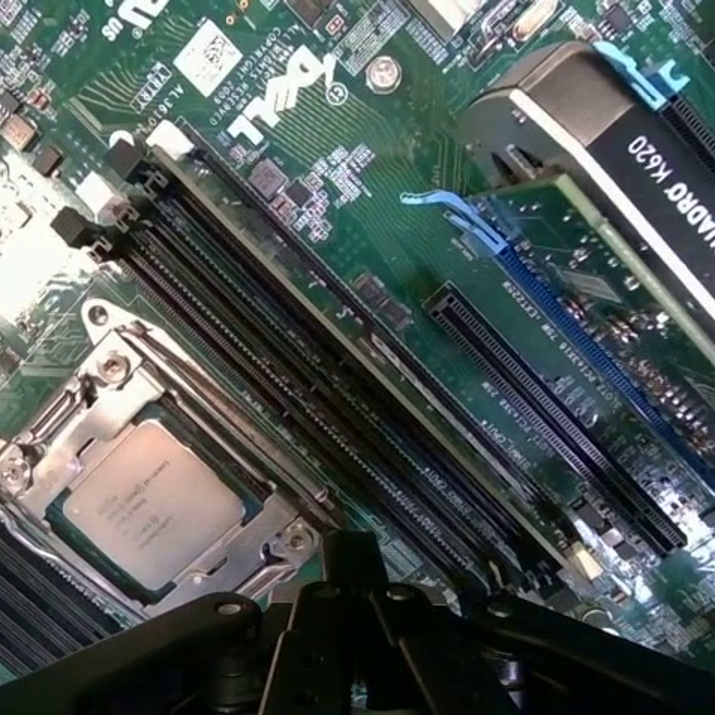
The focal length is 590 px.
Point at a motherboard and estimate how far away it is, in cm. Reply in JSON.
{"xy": [297, 216], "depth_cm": 14.7}
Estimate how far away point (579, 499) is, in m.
0.159
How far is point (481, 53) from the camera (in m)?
0.133
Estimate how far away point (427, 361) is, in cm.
15.3
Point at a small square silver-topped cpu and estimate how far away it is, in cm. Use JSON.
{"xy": [155, 508], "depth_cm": 16.4}
